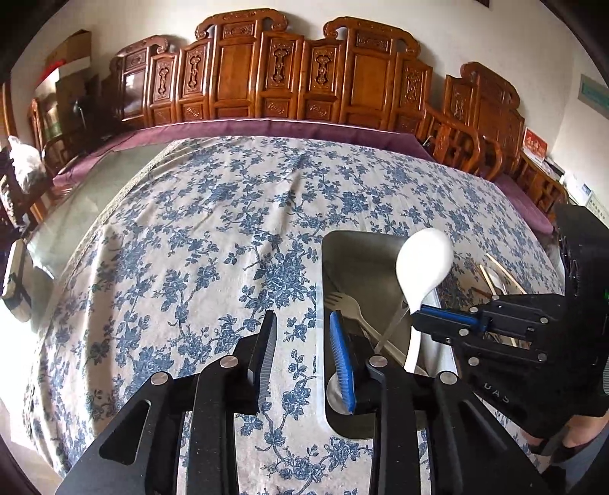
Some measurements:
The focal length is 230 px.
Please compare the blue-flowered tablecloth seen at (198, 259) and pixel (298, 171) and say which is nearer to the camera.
The blue-flowered tablecloth seen at (198, 259)
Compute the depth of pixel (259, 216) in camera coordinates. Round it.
35 cm
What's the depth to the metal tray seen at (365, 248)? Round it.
27 cm
